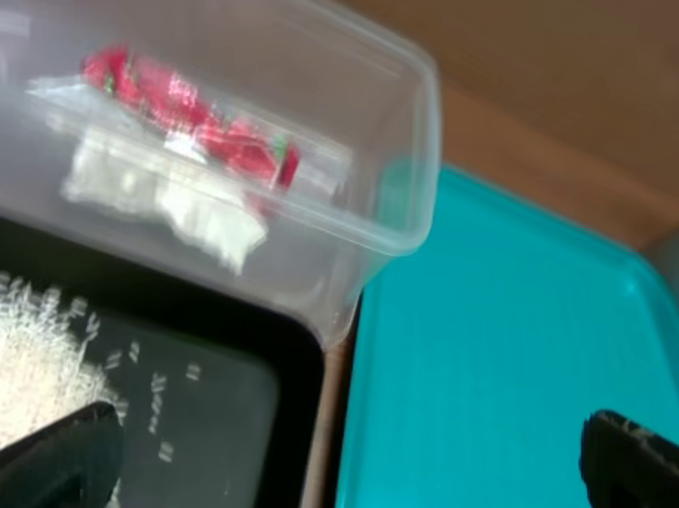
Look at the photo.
Gripper needs to go left or right to reach the shallow black rectangular plastic tray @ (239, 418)?

Left

How far does the arm still need to advance before the fingertips are even with the shallow black rectangular plastic tray? In centimetres, please. No need to be exact.

11 centimeters

